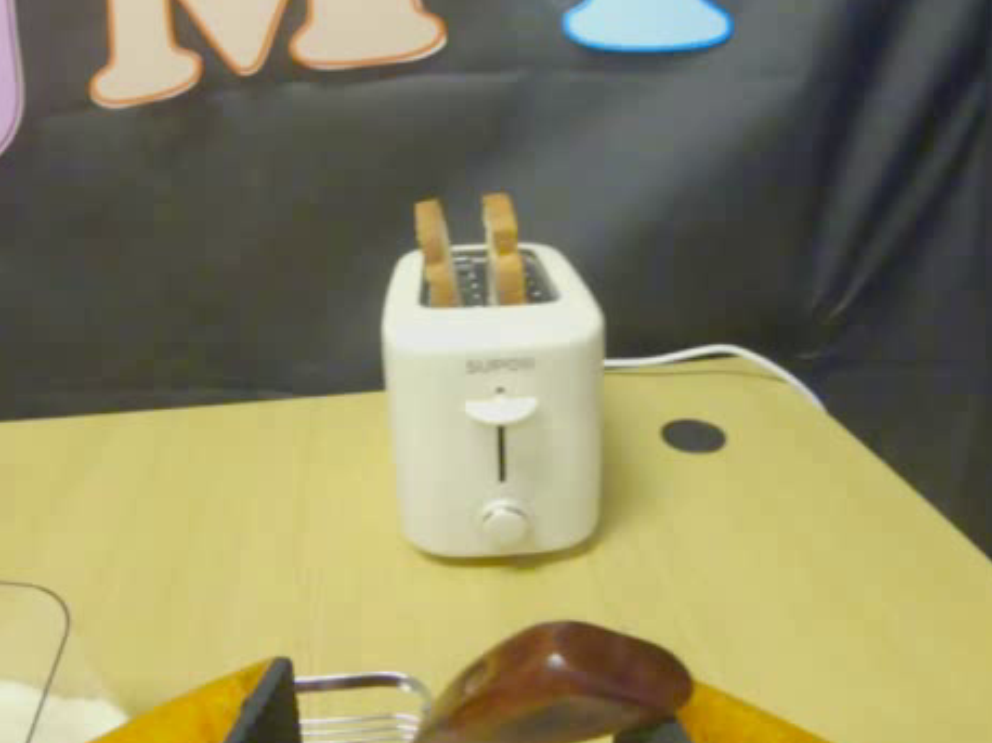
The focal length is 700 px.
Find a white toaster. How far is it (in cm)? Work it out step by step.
Location: (490, 369)
Edge pixels: (388, 404), (598, 397)
Span in the image = √((598 - 388)² + (404 - 397)²) = 210 px
True span ≈ 11.4 cm
Distance = focal length · true span / span in the image = 700 · 11.4 / 210 = 38.0 cm
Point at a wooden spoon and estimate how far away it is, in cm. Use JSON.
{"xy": [566, 683], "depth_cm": 10.4}
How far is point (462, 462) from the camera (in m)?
0.383
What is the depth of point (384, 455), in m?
0.549
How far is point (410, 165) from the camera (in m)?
0.644
